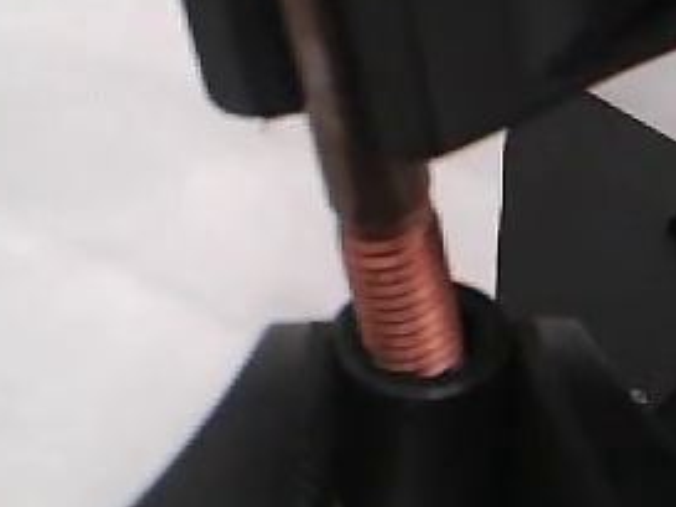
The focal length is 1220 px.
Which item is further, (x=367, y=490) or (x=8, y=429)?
(x=8, y=429)

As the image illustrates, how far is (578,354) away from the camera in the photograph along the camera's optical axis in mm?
106

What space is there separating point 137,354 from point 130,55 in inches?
6.87

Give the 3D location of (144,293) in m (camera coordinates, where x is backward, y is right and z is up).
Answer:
(-0.501, -0.077, -0.015)

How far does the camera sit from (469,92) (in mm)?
94

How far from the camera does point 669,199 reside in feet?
2.398

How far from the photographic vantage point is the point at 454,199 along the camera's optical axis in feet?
2.073

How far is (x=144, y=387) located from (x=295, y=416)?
0.384 m

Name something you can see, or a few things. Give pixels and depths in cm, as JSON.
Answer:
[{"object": "copper-coloured bolt", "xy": [318, 33], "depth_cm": 8.7}, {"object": "upright sleeve", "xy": [414, 490], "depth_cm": 10.7}]

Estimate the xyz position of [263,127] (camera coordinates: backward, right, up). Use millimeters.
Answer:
(-601, -37, 62)

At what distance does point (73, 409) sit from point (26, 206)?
3.69 inches

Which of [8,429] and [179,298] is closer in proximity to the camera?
[8,429]

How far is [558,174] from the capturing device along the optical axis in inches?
27.30

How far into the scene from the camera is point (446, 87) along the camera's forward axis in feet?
0.299

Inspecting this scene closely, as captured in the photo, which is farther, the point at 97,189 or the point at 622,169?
the point at 622,169

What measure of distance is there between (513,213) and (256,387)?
55.7 centimetres

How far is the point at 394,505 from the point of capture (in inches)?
4.28

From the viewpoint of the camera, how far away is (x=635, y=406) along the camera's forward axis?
0.097 m
